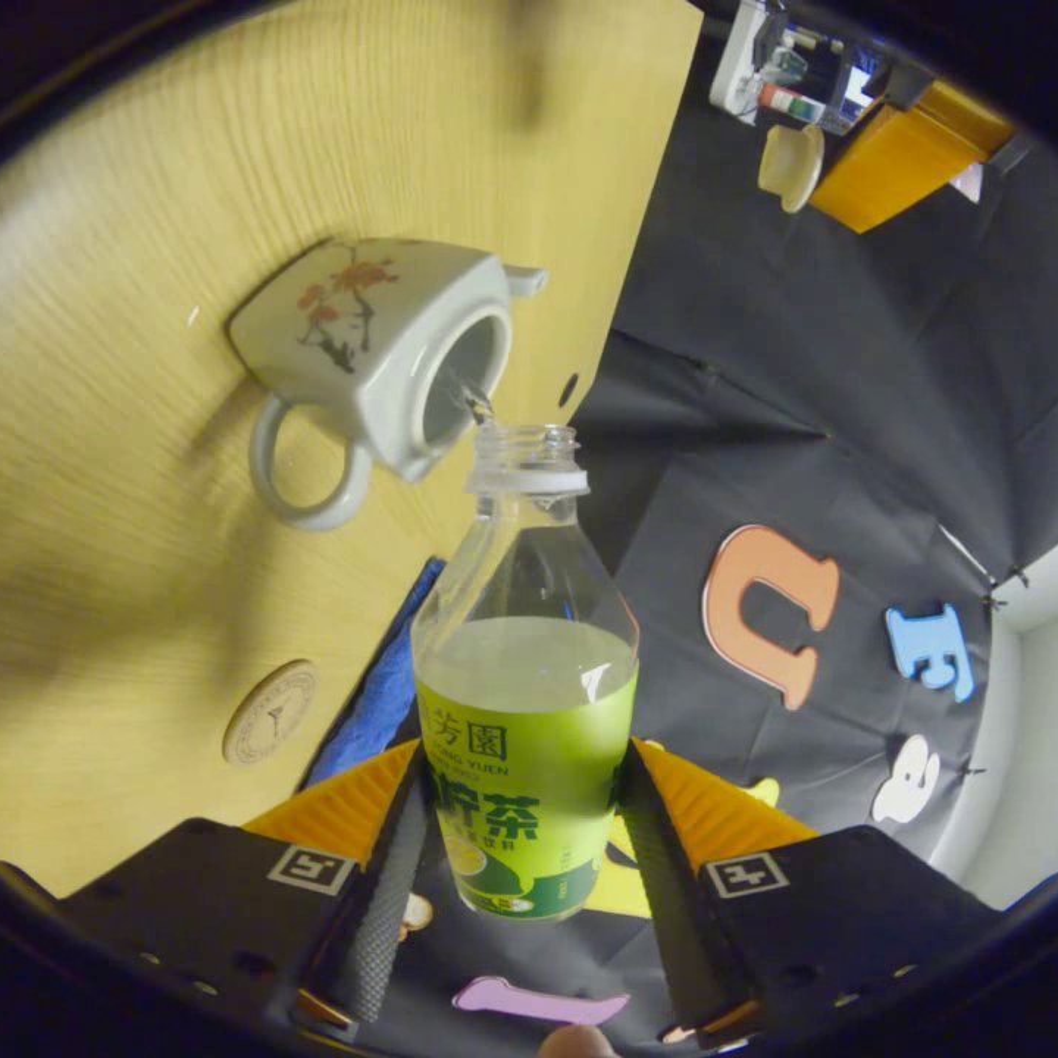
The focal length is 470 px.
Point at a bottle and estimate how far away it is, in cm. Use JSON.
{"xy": [522, 634], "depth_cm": 10.2}
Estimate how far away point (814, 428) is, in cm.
91.7
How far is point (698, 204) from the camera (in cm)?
59.5
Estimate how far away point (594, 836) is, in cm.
11.1
